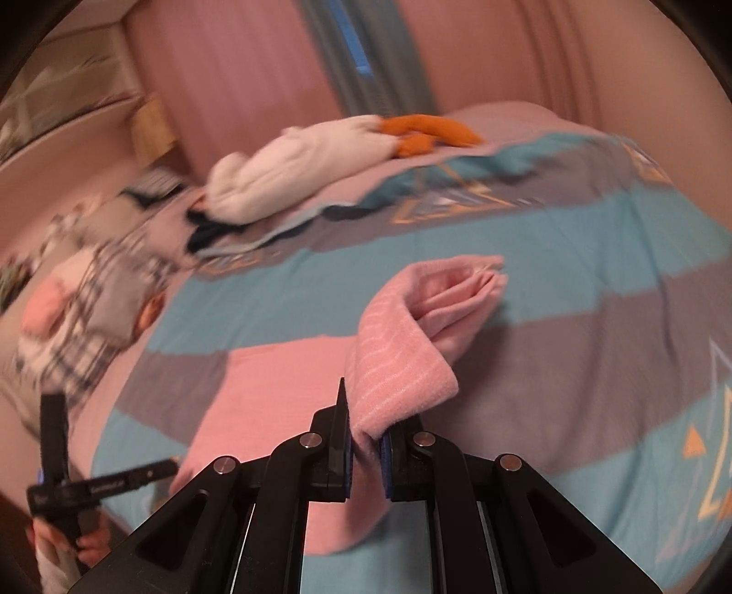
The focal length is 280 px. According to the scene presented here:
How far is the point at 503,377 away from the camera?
23.4 centimetres

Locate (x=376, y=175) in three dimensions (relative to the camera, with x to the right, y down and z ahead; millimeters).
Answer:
(25, -315, 589)

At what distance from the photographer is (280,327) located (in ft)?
1.349

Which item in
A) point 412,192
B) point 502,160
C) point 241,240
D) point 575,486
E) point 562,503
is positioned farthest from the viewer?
point 241,240

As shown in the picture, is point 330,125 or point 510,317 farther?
point 330,125

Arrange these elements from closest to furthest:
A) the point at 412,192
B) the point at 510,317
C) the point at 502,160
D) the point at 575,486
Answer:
the point at 575,486 < the point at 510,317 < the point at 502,160 < the point at 412,192

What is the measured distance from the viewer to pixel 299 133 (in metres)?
0.621

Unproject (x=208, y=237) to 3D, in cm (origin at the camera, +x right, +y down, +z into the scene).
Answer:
(-49.1, -24.0, 76.8)

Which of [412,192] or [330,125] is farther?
[330,125]

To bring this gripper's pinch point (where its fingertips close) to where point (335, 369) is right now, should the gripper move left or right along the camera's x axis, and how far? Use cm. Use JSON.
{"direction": "left", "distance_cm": 3.3}

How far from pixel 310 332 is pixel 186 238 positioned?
2.635 feet

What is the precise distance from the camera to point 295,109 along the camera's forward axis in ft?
3.675

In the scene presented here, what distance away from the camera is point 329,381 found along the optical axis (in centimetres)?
28.8

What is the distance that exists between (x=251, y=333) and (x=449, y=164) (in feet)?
1.650

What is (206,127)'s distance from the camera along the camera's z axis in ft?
3.831

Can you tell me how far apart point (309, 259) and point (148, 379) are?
1.410ft

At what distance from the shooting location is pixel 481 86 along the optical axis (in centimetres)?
88.7

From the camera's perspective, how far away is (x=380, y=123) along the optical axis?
65.8 centimetres

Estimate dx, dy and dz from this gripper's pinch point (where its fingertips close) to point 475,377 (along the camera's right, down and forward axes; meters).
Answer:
(0.101, 0.023, 0.116)

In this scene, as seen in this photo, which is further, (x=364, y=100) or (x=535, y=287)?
(x=364, y=100)

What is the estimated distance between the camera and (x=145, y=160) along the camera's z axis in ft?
3.784

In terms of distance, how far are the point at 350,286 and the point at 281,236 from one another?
0.377 meters

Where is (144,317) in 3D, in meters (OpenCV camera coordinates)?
(-0.663, 0.012, 0.661)

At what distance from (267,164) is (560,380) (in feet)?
2.378

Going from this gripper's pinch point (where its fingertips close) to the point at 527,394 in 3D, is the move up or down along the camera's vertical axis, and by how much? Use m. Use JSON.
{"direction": "down", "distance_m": 0.034}

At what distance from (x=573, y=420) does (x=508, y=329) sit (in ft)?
0.396

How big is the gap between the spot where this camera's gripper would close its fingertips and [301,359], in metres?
0.212
